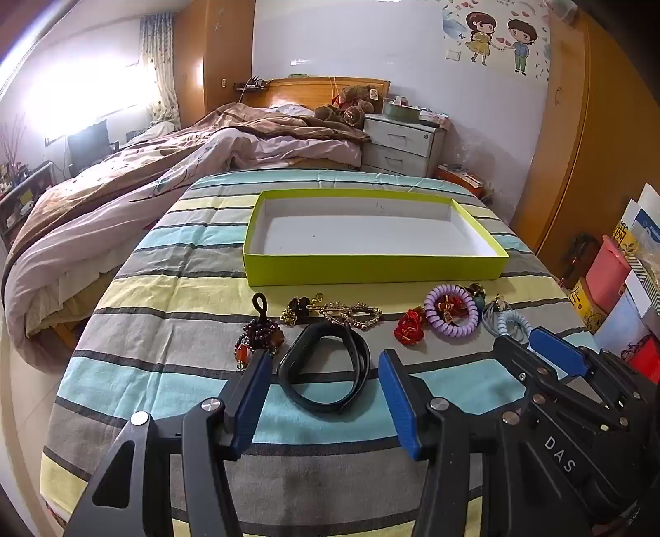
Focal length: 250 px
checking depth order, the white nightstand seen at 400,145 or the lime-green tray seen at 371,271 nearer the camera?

lime-green tray

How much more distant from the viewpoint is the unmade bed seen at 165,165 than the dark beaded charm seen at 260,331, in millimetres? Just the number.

544

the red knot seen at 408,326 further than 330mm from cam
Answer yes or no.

No.

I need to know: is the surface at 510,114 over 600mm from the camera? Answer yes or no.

Yes.

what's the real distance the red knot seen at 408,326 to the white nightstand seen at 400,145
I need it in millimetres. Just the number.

1277

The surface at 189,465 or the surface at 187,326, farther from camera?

surface at 187,326

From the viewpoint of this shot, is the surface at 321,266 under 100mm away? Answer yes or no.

No.

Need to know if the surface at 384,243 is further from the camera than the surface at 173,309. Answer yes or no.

Yes.

